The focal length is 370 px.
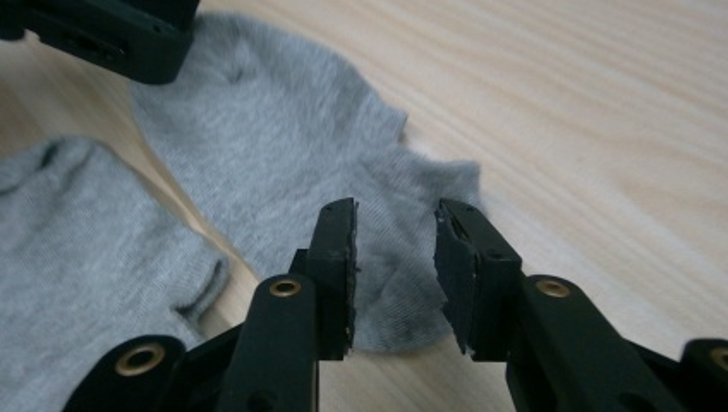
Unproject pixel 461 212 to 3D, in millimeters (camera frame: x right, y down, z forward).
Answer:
(23, 2, 89)

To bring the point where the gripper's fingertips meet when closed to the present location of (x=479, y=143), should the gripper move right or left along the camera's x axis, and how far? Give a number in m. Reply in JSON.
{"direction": "right", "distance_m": 0.036}

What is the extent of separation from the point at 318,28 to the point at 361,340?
0.474 ft

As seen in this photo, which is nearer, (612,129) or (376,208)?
(376,208)

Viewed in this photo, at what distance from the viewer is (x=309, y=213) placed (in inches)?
4.65

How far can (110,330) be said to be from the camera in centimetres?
12.1

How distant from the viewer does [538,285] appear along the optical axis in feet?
0.223

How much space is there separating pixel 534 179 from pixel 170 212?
13.5 cm

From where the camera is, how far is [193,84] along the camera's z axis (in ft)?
0.524

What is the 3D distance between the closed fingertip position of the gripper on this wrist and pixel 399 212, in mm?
5

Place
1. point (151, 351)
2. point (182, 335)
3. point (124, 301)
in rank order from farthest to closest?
1. point (124, 301)
2. point (182, 335)
3. point (151, 351)

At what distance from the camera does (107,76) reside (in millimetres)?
176

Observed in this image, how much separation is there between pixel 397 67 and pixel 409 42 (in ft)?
0.055

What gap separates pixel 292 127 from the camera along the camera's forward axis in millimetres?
141

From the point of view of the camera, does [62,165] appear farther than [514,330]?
Yes

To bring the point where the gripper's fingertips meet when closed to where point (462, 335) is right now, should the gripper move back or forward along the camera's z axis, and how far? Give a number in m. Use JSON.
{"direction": "back", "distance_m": 0.035}

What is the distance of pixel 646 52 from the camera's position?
6.14 inches

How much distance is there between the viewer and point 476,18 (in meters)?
0.173

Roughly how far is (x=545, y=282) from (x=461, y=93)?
10.5 cm

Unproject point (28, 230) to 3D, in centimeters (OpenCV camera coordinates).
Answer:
(-12.2, 0.9, 13.5)

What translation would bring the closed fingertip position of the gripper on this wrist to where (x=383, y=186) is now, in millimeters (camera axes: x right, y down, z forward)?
(-2, -13, 6)

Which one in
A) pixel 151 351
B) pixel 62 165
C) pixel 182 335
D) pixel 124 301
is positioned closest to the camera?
pixel 151 351

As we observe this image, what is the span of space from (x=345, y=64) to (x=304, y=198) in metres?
0.060

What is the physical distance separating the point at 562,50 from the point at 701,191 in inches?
3.01

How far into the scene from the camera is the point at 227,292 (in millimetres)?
125

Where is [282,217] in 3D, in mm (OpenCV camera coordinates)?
(-26, 4, 119)

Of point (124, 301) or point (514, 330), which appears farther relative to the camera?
point (124, 301)
